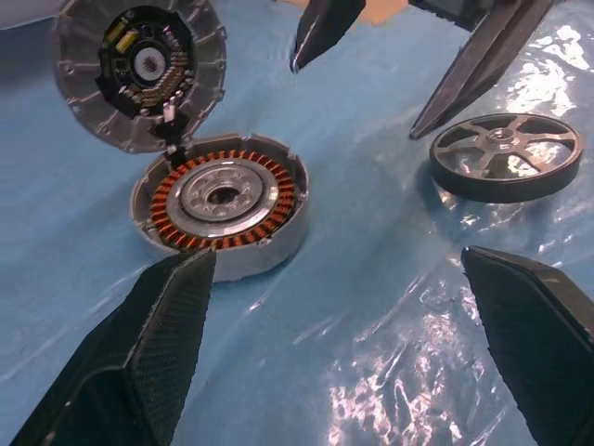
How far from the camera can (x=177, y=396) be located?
7.7 centimetres

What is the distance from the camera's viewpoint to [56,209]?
23.5cm

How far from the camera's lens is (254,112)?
29.8cm

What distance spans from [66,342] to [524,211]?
26.0cm

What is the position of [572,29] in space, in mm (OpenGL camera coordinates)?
(280, 201, -364)

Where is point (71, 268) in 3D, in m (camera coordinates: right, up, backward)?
(-0.126, -0.023, -0.203)

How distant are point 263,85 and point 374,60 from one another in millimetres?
111

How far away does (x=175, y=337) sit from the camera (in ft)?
0.250

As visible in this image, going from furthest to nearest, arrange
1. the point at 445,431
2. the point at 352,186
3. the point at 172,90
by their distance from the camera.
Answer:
the point at 352,186, the point at 172,90, the point at 445,431

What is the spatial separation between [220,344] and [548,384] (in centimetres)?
13.3

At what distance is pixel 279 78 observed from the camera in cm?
33.4

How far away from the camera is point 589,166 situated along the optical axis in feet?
0.790

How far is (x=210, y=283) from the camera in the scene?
0.103 metres

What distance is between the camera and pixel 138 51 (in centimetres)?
18.0

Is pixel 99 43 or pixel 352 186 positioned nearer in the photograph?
pixel 99 43

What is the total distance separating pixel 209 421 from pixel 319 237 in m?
0.107

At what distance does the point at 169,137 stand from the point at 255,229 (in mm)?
78

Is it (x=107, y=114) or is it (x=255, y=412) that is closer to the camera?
(x=255, y=412)

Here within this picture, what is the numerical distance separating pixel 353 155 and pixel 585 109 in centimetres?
19.4

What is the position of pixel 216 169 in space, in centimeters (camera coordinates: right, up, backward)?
(-4.5, 3.3, -20.8)

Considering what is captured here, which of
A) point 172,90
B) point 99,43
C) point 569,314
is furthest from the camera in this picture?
point 172,90

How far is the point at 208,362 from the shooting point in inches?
6.47

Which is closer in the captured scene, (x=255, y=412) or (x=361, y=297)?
(x=255, y=412)
